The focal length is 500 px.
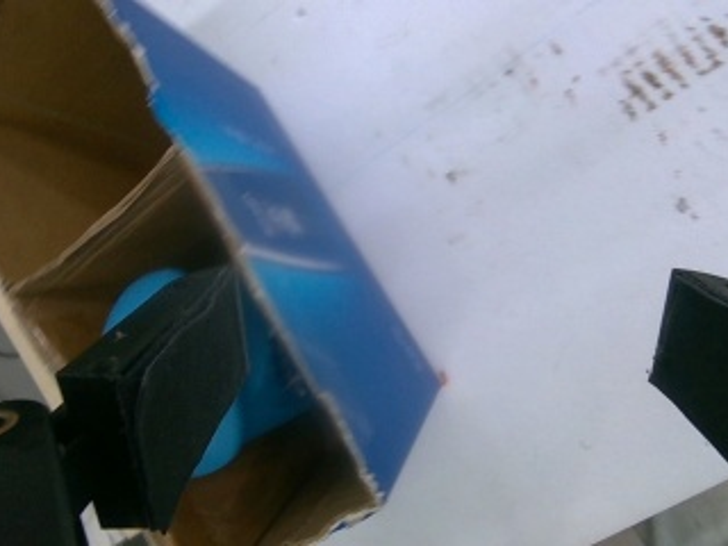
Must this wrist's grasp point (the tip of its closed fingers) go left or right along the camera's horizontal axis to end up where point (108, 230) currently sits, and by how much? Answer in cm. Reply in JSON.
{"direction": "left", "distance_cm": 12.0}

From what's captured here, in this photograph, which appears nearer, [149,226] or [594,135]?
[149,226]

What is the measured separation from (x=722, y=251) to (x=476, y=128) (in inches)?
6.66

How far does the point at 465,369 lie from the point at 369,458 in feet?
0.53

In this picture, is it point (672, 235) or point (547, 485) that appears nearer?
point (672, 235)

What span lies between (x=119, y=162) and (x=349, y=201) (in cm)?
15.0

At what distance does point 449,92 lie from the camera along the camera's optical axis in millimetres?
319

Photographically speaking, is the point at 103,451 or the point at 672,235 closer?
the point at 103,451

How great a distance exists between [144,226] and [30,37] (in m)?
0.10

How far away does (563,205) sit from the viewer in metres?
0.30

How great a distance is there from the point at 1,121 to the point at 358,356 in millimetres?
210

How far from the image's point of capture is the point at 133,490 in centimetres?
6.9

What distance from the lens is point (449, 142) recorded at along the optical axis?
1.052 feet

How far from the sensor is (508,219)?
0.31m

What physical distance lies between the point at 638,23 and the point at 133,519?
350mm

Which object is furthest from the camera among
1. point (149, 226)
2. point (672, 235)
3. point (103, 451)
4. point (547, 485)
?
point (547, 485)

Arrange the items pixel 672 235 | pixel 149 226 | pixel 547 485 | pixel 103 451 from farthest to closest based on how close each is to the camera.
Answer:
pixel 547 485 → pixel 672 235 → pixel 149 226 → pixel 103 451

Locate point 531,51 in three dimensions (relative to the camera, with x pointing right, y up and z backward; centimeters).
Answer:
(10.6, 14.1, -30.5)

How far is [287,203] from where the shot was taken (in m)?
0.26

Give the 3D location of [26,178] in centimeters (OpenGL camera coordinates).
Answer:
(-16.4, 4.6, -25.2)

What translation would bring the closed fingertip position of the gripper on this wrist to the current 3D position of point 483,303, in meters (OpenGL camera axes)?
(0.061, -0.013, -0.208)

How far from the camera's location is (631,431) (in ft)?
0.99

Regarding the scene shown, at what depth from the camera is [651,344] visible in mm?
297

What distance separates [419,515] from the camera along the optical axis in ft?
1.11

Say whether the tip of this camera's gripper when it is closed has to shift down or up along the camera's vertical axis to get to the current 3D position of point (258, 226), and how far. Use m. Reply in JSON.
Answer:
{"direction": "up", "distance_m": 0.027}

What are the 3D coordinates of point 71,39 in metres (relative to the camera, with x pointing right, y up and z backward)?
(-0.136, 0.109, -0.241)

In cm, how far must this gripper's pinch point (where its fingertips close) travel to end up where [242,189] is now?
13.2
